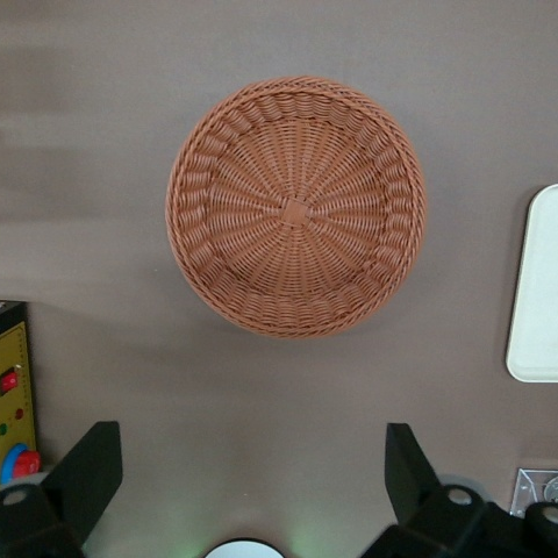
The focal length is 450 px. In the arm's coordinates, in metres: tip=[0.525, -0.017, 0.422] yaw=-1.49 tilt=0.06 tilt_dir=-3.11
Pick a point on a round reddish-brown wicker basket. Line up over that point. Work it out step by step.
Round reddish-brown wicker basket: pixel (295, 200)
Going straight down, the gripper lands at: (279, 255)
Gap right in the picture: about 0.020 m
Gap up in the picture: about 0.067 m
Picture right, in the arm's axes = (cos(yaw), sin(yaw)) = (cos(-1.49), sin(-1.49)) = (0.081, -0.997)
Picture up, in the arm's axes = (-sin(yaw), cos(yaw)) = (0.997, 0.081)
Move = gap right * picture right + gap up * picture up = 0.020 * (0.081, -0.997) + 0.067 * (0.997, 0.081) = (0.068, -0.015) m
New position = tip + move = (0.525, -0.017) + (0.068, -0.015) = (0.593, -0.032) m
Distance to move = sqrt(0.068^2 + (-0.015)^2) = 0.070 m
Already lined up (within 0.02 m)? 0.070 >= 0.02, so no
